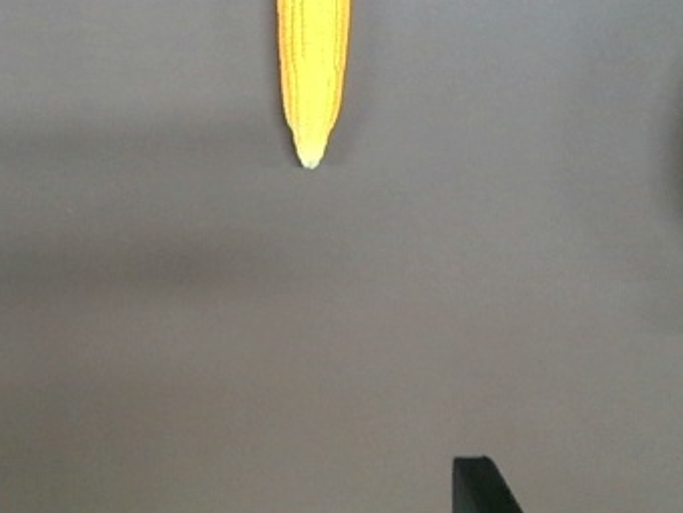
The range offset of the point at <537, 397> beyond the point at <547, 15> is 9.2 cm.
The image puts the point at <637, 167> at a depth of 58.4 cm.
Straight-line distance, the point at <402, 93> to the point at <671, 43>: 19.2 cm.
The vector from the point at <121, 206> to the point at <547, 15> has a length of 34.0 cm.
